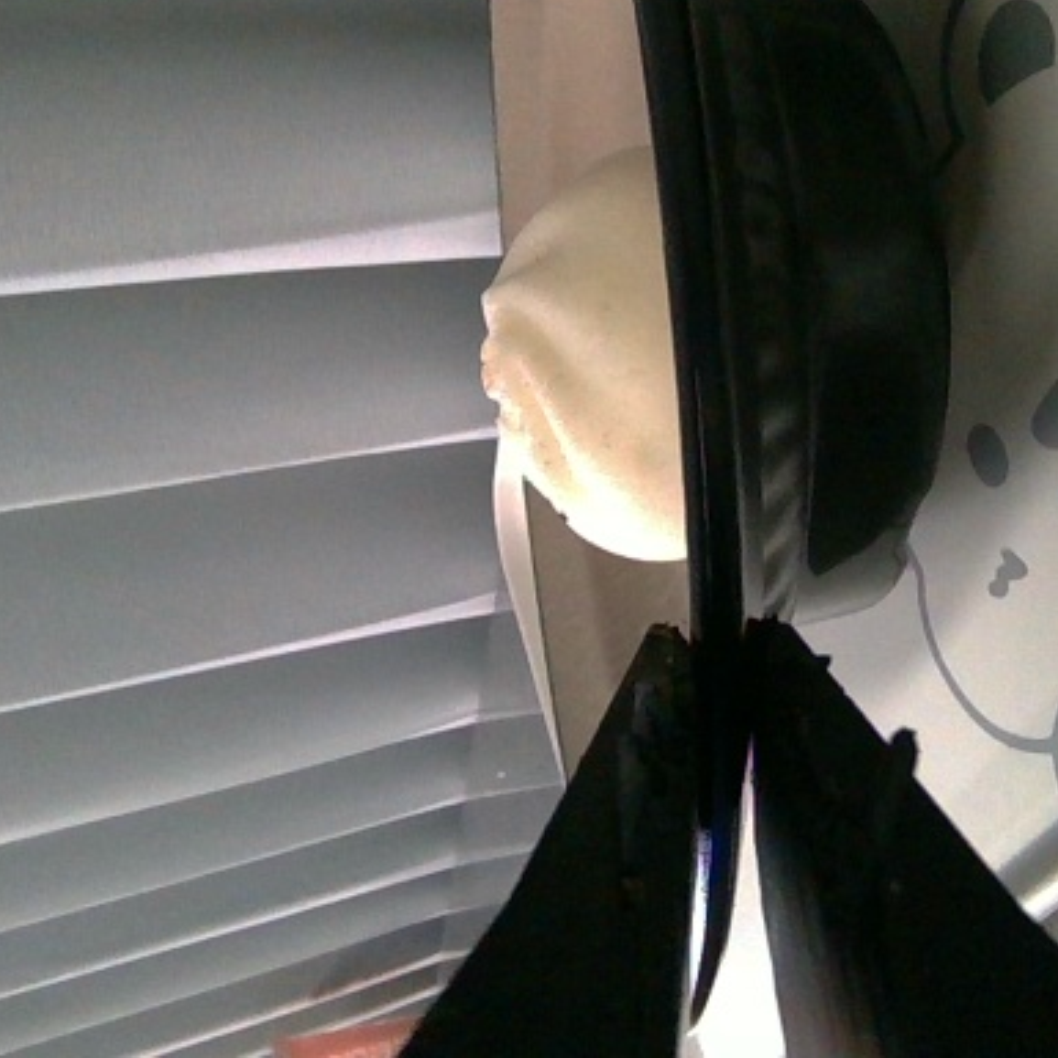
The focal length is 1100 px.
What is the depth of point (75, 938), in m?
0.78
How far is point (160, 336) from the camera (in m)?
0.42
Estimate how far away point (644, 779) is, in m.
0.08
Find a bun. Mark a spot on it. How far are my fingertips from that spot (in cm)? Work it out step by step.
Where the fingertips would meet: at (685, 657), depth ≈ 10.0 cm
Bun: at (586, 386), depth ≈ 15.8 cm
Forward = object depth - fingertip depth = 15.8 - 10.0 = 5.8 cm
Right of the fingertips ≈ -1.0 cm
Down from the fingertips ≈ -2.6 cm
Total distance = √(forward² + right² + down²) = √(5.8² + (-1.0)² + (-2.6)²) = 6.4 cm
